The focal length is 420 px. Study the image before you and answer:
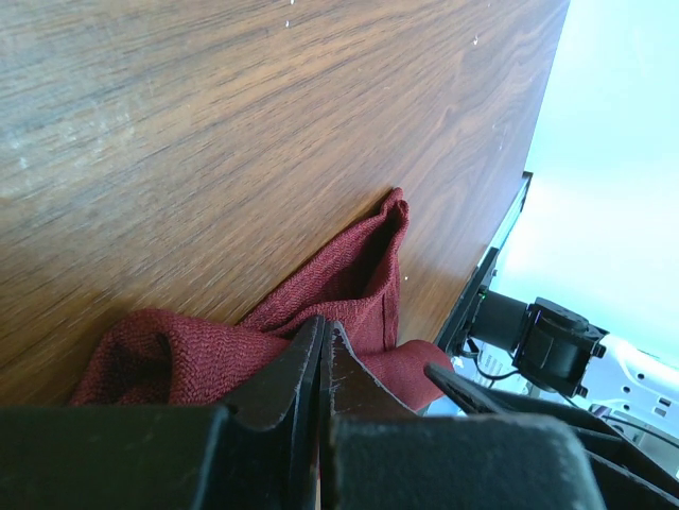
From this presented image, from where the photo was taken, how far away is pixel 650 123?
56.0 centimetres

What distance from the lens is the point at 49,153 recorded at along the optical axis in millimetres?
65

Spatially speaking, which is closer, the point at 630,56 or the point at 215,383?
the point at 215,383

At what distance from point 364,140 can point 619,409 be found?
16.20 inches

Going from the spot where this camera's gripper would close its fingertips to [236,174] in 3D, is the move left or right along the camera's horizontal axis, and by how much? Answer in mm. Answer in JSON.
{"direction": "left", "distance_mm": 19}

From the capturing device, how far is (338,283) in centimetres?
17.2

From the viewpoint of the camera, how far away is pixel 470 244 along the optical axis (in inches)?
16.96

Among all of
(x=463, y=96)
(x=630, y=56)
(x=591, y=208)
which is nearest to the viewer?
(x=463, y=96)

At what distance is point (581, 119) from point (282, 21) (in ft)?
2.082

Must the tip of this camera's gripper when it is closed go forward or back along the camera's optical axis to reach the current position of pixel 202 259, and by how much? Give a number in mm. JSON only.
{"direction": "back", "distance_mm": 47}

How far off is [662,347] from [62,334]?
90.9 cm

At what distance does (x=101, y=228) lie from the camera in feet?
0.251

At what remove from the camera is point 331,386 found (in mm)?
86

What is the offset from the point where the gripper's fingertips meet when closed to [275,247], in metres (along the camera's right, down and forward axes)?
(-0.014, -0.028, -0.021)

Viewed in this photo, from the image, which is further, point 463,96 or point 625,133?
point 625,133

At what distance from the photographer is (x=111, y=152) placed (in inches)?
2.89

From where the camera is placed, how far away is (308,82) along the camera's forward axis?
11.5 cm

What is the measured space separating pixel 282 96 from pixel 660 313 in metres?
0.820

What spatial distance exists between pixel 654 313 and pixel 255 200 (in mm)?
818

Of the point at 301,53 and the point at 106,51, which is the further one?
the point at 301,53

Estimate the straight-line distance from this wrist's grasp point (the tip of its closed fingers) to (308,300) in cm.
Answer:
1.2

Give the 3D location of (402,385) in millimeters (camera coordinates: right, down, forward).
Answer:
(30, 67, 218)

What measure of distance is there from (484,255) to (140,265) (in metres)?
0.512

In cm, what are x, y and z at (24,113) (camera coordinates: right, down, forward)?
(-4.7, -2.1, 6.0)

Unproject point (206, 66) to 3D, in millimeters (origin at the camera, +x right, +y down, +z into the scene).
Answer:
(-29, -39, 84)

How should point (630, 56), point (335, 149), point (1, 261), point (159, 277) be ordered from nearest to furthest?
point (1, 261) < point (159, 277) < point (335, 149) < point (630, 56)

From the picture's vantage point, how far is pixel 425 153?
21.7 centimetres
